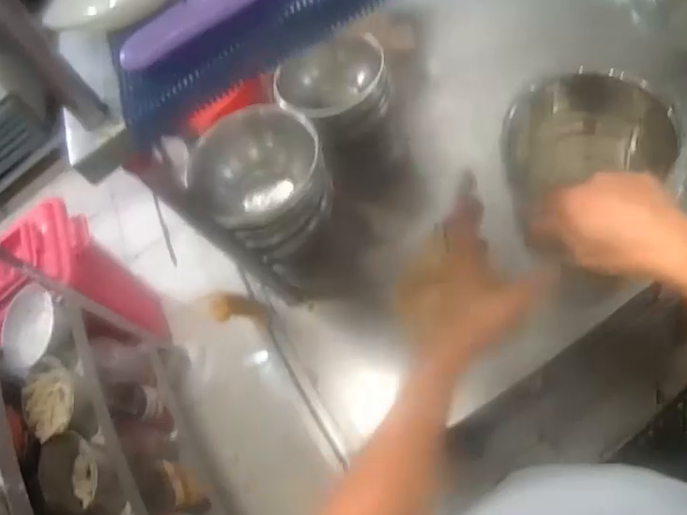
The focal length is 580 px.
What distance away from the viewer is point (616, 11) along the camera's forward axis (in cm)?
72.8

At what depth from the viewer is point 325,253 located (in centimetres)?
83.1

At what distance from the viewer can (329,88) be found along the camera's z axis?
78.6 cm

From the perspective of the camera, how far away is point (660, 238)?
0.340m

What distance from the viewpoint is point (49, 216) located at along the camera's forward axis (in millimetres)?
1341

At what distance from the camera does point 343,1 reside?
1.325 feet

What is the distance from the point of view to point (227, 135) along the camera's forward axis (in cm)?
68.4

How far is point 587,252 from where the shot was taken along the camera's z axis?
38.2 centimetres

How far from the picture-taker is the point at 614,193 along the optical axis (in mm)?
367
